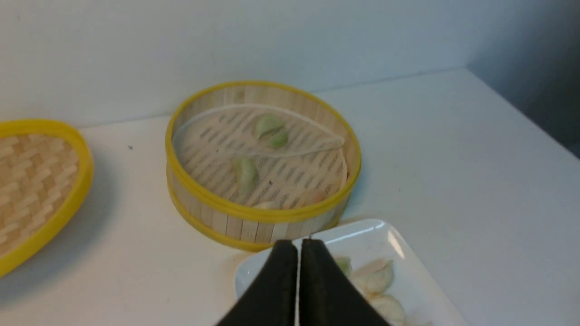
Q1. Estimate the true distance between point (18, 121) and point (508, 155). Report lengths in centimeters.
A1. 76.4 centimeters

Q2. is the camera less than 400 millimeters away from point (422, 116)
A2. No

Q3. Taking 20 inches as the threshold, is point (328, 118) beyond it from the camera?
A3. Yes

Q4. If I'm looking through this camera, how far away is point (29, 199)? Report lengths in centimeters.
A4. 44.2 centimeters

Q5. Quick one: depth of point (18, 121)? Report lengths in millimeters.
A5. 508 millimeters

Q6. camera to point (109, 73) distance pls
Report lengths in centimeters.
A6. 54.0 centimeters

